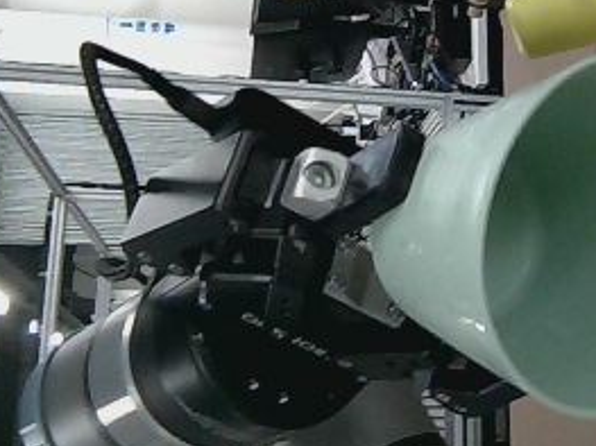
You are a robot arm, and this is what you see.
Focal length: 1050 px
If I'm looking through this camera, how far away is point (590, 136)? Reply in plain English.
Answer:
Somewhere near 28 centimeters.
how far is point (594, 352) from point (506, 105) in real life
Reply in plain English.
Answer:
Roughly 7 centimeters.
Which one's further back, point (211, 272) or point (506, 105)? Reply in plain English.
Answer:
Point (211, 272), by depth.
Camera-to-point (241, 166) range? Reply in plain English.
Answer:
Around 32 centimeters.
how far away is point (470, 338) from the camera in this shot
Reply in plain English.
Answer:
Depth: 25 centimeters.
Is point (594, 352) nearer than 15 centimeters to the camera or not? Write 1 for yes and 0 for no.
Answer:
0
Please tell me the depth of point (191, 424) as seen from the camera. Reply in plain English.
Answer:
Somewhere near 40 centimeters.
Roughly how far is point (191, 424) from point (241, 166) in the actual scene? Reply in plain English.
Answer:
approx 12 centimeters
